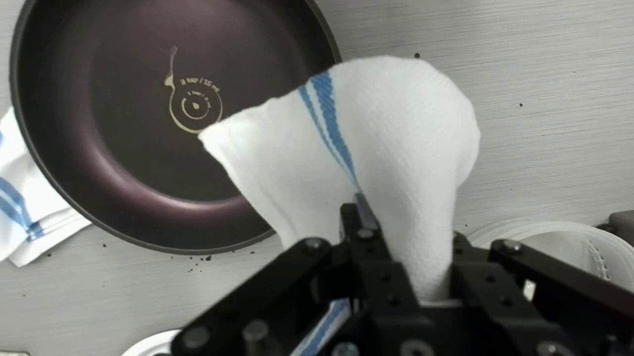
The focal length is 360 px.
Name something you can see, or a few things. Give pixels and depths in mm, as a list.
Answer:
- pan [148, 123]: 406 mm
- towel [391, 123]: 129 mm

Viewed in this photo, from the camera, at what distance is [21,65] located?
343 mm

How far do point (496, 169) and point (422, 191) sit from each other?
37.2cm

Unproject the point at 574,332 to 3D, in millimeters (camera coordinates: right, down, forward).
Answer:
(73, 44, 103)

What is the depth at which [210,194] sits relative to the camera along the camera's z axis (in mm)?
429

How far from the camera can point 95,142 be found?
40.7 cm

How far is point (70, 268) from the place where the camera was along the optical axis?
45.9 centimetres

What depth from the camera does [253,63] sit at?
39.1cm

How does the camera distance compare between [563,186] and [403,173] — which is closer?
[403,173]

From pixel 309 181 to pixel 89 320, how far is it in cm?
47.0

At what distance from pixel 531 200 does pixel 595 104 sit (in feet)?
0.434

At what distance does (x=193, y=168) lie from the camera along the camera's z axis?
42.2cm

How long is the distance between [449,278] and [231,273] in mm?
404

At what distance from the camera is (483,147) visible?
0.436m

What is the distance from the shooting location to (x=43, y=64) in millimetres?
361

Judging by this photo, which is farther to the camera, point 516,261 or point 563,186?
point 563,186

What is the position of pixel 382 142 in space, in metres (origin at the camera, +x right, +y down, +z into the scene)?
(0.023, -0.013, 0.129)

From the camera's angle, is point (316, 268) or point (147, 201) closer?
point (316, 268)
